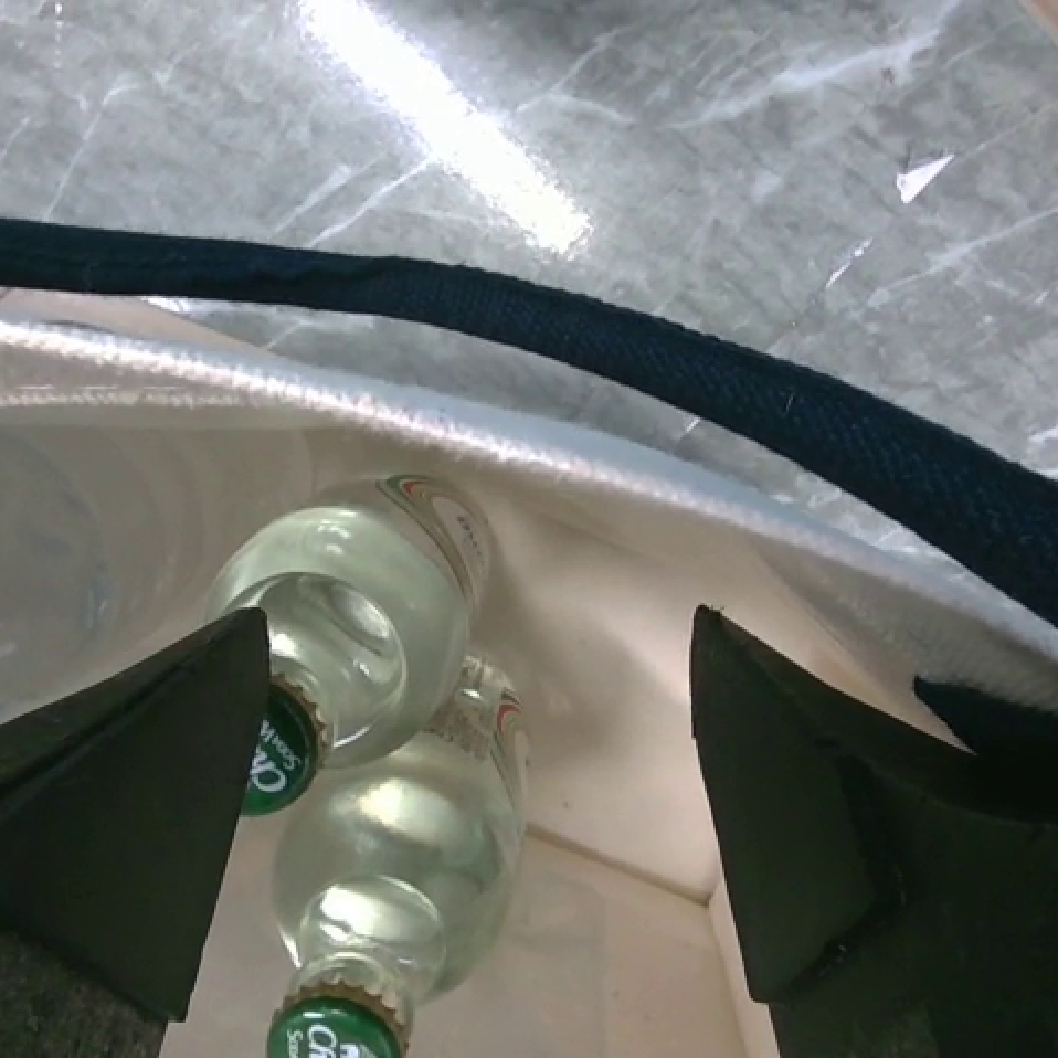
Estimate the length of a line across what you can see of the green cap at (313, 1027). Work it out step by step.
Physical size: about 2.3 cm
Endpoints: (270, 1027), (389, 1027)
Size in the image = 389 - 270 = 119 px
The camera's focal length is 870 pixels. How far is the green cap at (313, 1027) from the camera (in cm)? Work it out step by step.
Distance from the camera = focal length * physical size / size in the image = 870 * 2.3 / 119 = 16.8 cm
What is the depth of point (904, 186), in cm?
28.3
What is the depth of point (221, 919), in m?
0.257
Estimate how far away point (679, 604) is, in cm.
31.4
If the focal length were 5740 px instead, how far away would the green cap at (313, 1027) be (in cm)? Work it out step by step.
Distance from the camera = focal length * physical size / size in the image = 5740 * 2.3 / 119 = 110.9 cm
